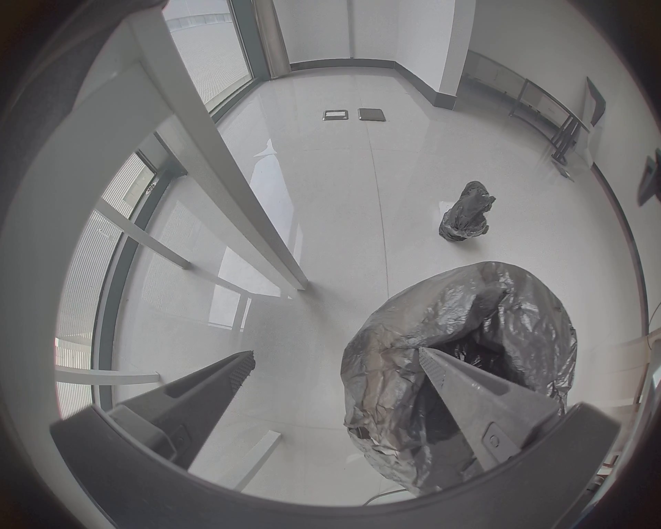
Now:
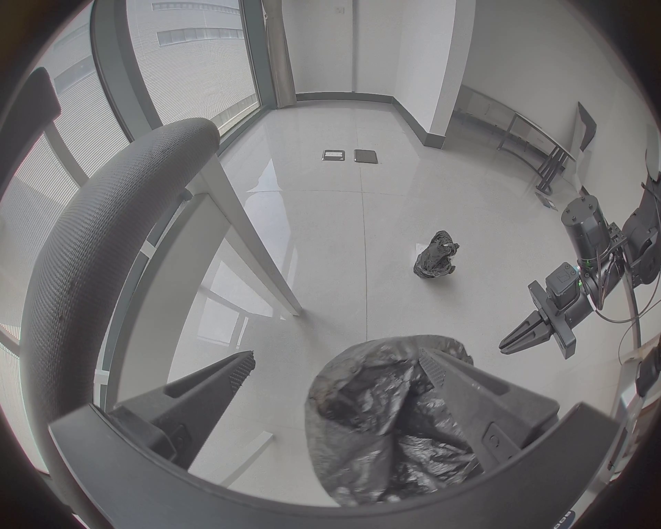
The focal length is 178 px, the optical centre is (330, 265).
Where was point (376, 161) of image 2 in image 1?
[383, 119]
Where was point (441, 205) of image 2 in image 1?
[460, 163]
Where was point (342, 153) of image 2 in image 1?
[345, 112]
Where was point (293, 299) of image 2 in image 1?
[296, 268]
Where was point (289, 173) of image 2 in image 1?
[286, 136]
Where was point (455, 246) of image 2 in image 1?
[491, 199]
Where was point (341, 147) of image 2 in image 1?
[343, 107]
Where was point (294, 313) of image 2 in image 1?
[299, 288]
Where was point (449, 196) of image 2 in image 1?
[467, 154]
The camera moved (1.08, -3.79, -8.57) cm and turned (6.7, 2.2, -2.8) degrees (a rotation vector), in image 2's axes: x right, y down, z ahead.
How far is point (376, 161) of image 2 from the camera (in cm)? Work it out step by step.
Match in image 1: (383, 119)
Lens distortion: too large to triangulate
Depth by eye ≈ 82.4 cm
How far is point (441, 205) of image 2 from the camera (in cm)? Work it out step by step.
Match in image 1: (460, 163)
Lens distortion: too large to triangulate
Depth by eye ≈ 66.5 cm
